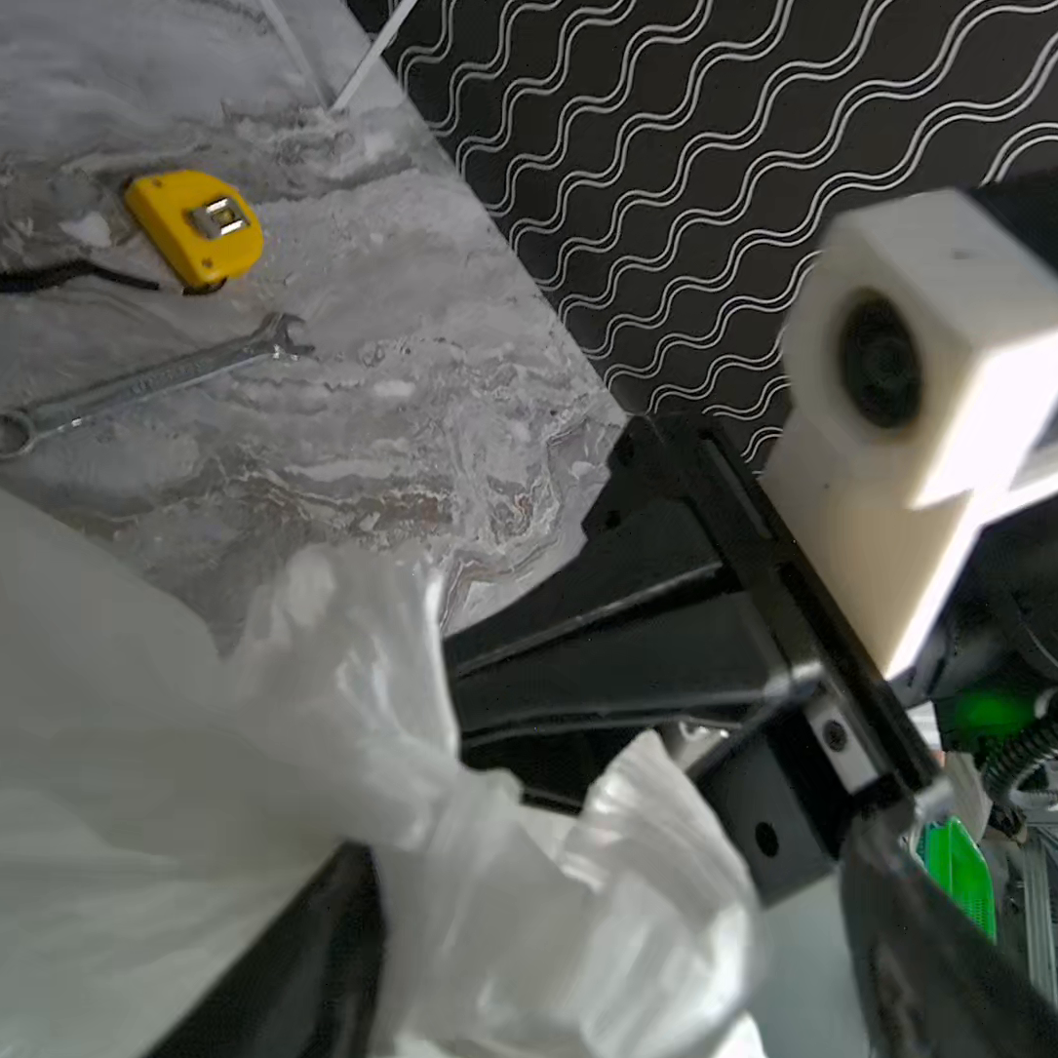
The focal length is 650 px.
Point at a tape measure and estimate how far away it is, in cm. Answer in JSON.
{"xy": [190, 213], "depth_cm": 36.7}
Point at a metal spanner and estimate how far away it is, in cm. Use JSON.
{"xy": [2, 432], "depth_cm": 29.9}
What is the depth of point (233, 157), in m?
0.420
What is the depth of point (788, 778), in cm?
13.8
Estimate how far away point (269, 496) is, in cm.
38.1
